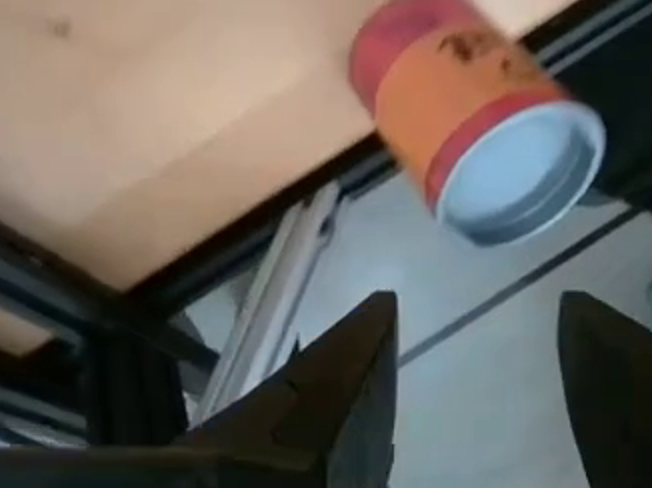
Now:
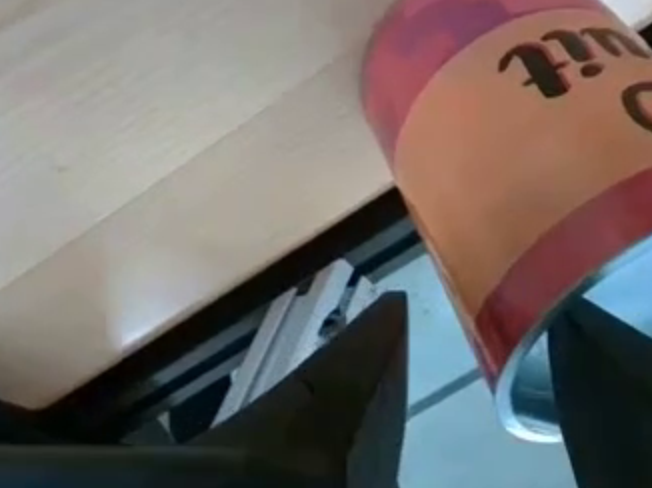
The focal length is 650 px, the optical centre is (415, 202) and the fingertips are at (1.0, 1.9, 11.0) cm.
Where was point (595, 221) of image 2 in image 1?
[481, 115]
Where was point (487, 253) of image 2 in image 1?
[435, 135]
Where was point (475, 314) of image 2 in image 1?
[424, 173]
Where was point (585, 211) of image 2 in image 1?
[477, 113]
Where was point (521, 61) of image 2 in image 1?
[450, 44]
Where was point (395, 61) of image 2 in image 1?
[378, 45]
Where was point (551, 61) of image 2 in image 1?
[465, 44]
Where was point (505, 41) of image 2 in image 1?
[440, 35]
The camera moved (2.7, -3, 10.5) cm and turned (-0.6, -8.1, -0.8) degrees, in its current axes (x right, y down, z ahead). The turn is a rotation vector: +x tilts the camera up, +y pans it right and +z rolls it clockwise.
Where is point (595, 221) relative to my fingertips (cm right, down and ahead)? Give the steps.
Match in image 1: (481, 115)
Lens distortion: small
With the camera's turn undone = (481, 115) rotated by (0.6, 8.1, 0.8) degrees = (577, 107)
Parallax in y = 107 − 221 = -114 px
Pixels from centre = 107 − 202 = -95 px
Depth = (focal length × move down − pixels from centre × move ahead) / parallax = (650 × (-3) − (-95) × 10.5) / (-114) = (-1950 − (-997.5)) / (-114) = -952.5 / (-114) = 8.4 cm
Right of the camera = (x − centre x) × depth / focal length = (595 − 415) × 8.4 / 650 = 2.3 cm
Down from the camera = (y − centre y) × depth / focal length = (221 − 202) × 8.4 / 650 = 0.2 cm
From the fingertips = (right, down, depth) − fingertips = (2.3, 0.2, 8.4) − (1.0, 1.9, 11.0) = (1.3, -1.7, -2.6) cm
Is that point where the fingertips would close? no
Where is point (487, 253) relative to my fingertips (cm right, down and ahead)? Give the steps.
Match in image 1: (435, 135)
Lens distortion: small
With the camera's turn undone = (435, 135) rotated by (0.6, 8.1, 0.8) degrees = (529, 128)
Parallax in y = 128 − 253 = -125 px
Pixels from centre = 128 − 202 = -74 px
Depth = (focal length × move down − pixels from centre × move ahead) / parallax = (650 × (-3) − (-74) × 10.5) / (-125) = (-1950 − (-777)) / (-125) = -1173 / (-125) = 9.4 cm
Right of the camera = (x − centre x) × depth / focal length = (487 − 415) × 9.4 / 650 = 1.0 cm
Down from the camera = (y − centre y) × depth / focal length = (253 − 202) × 9.4 / 650 = 0.7 cm
From the fingertips = (right, down, depth) − fingertips = (1.0, 0.7, 9.4) − (1.0, 1.9, 11.0) = (0.0, -1.2, -1.6) cm
Is that point where the fingertips would close? maybe
